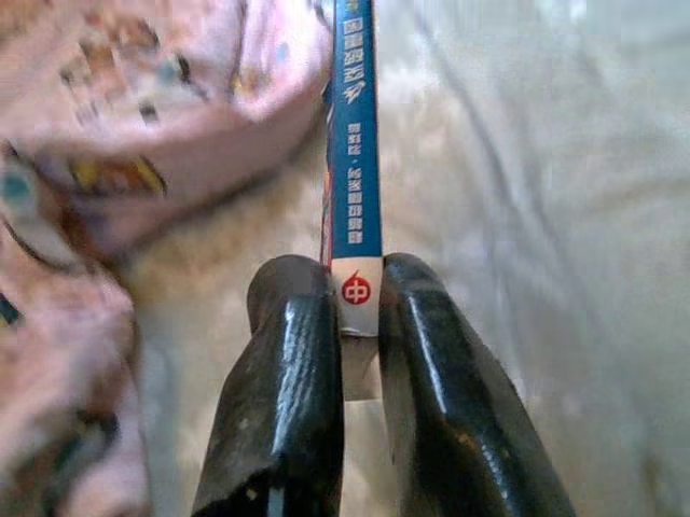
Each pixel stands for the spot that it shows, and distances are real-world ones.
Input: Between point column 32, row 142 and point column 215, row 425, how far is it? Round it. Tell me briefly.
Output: That's roughly 15 in.
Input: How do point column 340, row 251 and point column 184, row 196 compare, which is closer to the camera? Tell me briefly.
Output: Point column 340, row 251 is closest.
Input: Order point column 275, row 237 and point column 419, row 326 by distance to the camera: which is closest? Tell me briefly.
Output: The closer one is point column 419, row 326.
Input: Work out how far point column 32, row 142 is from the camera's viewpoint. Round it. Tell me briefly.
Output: About 14 in from the camera.
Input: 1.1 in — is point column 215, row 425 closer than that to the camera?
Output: No.
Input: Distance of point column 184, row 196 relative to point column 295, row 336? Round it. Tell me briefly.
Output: I get 14 in.
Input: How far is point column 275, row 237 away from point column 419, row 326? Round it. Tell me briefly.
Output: Roughly 13 in in a straight line.
